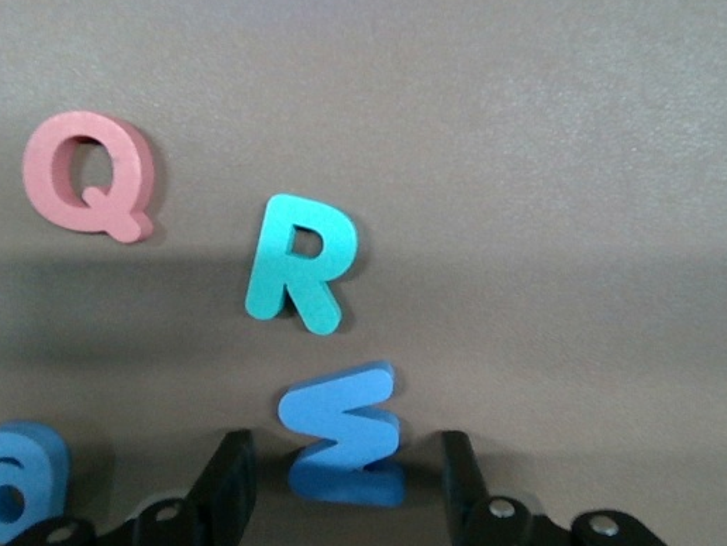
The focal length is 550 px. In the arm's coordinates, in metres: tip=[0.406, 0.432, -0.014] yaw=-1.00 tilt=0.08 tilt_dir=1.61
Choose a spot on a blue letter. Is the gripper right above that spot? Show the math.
Blue letter: pixel (281, 270)
Spot straight below the gripper: (346, 453)
Offset right in the image ≈ -0.013 m
Offset up in the image ≈ 0.057 m
Image right, in the arm's axes = (cos(yaw), sin(yaw)) = (cos(-1.00), sin(-1.00)) = (0.540, -0.841)
Image up, in the arm's axes = (-sin(yaw), cos(yaw)) = (0.841, 0.540)
Move = offset right × image right + offset up × image up = -0.013 × (0.540, -0.841) + 0.057 × (0.841, 0.540) = (0.041, 0.042) m
New position = tip + move = (0.406, 0.432) + (0.041, 0.042) = (0.447, 0.474) m
Distance to move = √(0.041² + 0.042²) = 0.059 m
Lined up (within 0.02 m)? 0.059 ≥ 0.02, so no
